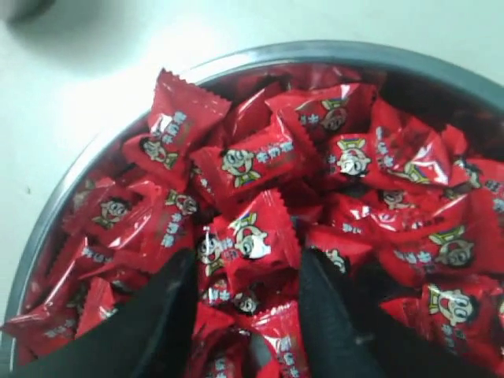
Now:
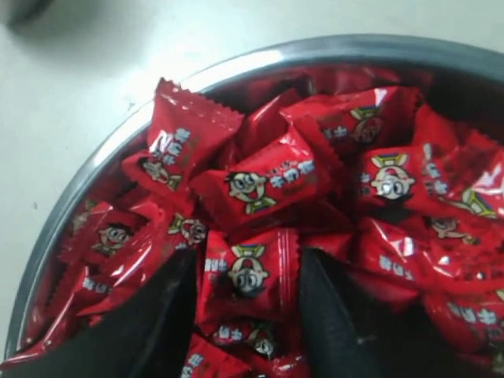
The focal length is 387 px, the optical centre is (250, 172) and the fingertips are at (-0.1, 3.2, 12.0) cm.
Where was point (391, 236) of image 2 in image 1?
[352, 206]
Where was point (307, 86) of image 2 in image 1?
[287, 82]
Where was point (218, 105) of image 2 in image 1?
[210, 93]
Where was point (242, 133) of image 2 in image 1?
[231, 119]
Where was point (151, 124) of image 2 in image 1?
[152, 109]
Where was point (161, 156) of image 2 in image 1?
[161, 135]
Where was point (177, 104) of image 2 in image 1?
[175, 91]
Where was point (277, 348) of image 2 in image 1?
[259, 305]
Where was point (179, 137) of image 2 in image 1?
[177, 119]
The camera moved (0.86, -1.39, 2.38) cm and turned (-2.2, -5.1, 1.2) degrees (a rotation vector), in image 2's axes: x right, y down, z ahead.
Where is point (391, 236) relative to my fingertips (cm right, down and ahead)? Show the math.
In image 1: (352, 206)
Lens distortion: small
Without the rotation = (352, 206) rotated by (2.2, 5.1, -1.2) degrees = (390, 189)
Disparity in y = 189 - 236 = -47 px
Pixels from centre = 189 - 172 = 17 px
Depth = (focal length * move down - pixels from centre * move ahead) / disparity = (387 * (-1.39) - 17 * 2.38) / (-47) = (-537.93 - 40.46) / (-47) = -578.39 / (-47) = 12.3 cm
Right of the camera = (x - centre x) * depth / focal length = (391 - 250) * 12.3 / 387 = 4.5 cm
Down from the camera = (y - centre y) * depth / focal length = (236 - 172) * 12.3 / 387 = 2.0 cm
From the fingertips = (right, down, depth) - fingertips = (4.5, 2.0, 12.3) - (-0.1, 3.2, 12.0) = (4.6, -1.2, 0.3) cm
If I closed now, would that point be between the fingertips? maybe
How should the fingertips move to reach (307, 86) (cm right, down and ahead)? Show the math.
In image 1: (287, 82)
Lens distortion: small
Without the rotation = (287, 82) rotated by (2.2, 5.1, -1.2) degrees = (321, 64)
Disparity in y = 64 - 86 = -22 px
Pixels from centre = 64 - 172 = -108 px
Depth = (focal length * move down - pixels from centre * move ahead) / disparity = (387 * (-1.39) - (-108) * 2.38) / (-22) = (-537.93 - (-257.04)) / (-22) = -280.89 / (-22) = 12.8 cm
Right of the camera = (x - centre x) * depth / focal length = (307 - 250) * 12.8 / 387 = 1.9 cm
Down from the camera = (y - centre y) * depth / focal length = (86 - 172) * 12.8 / 387 = -2.8 cm
From the fingertips = (right, down, depth) - fingertips = (1.9, -2.8, 12.8) - (-0.1, 3.2, 12.0) = (2.0, -6.0, 0.8) cm
If I closed now, would that point be between the fingertips? no
